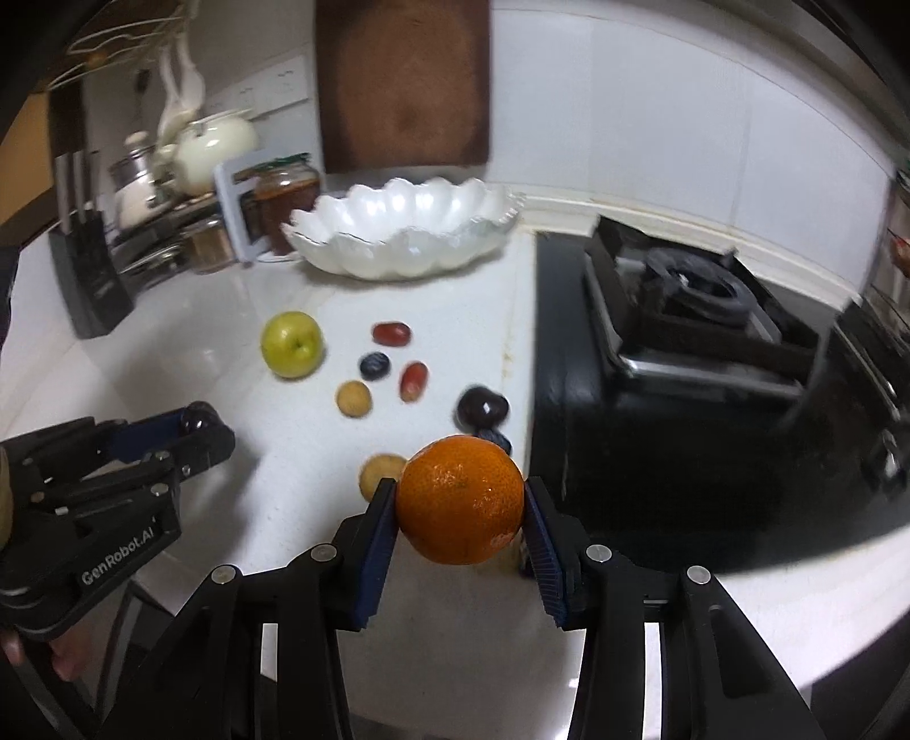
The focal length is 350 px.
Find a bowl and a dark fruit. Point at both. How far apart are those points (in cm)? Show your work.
Bowl: at (368, 227), depth ≈ 44.6 cm
Dark fruit: at (482, 409), depth ≈ 19.3 cm
Offset across the image ≈ 28.0 cm
Depth offset = 44.6 - 19.3 = 25.3 cm
Total distance = sqrt(offset across the image^2 + depth offset^2) = sqrt(28.0^2 + 25.3^2) = 37.7 cm
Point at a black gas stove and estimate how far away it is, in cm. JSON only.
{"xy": [715, 420], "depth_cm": 19.4}
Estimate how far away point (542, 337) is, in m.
0.263
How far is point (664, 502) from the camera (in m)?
0.156
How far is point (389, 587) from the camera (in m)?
0.140
